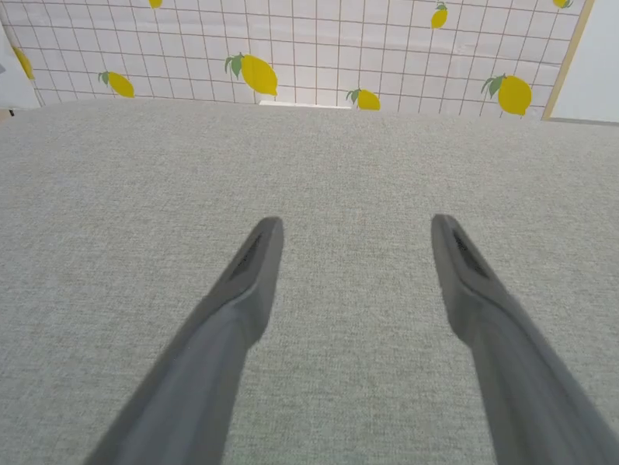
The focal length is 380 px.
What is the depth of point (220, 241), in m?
0.217
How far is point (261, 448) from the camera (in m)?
0.139
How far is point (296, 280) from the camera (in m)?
0.197
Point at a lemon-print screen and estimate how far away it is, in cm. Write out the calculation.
Location: (314, 13)
Edge pixels: (3, 24), (583, 24)
Size in pixels = 583 - 3 = 580 px
True size ≈ 125.9 cm
Distance = focal length × true size / size in pixels = 380 × 125.9 / 580 = 82.5 cm
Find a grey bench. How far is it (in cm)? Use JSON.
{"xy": [42, 208], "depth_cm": 24.1}
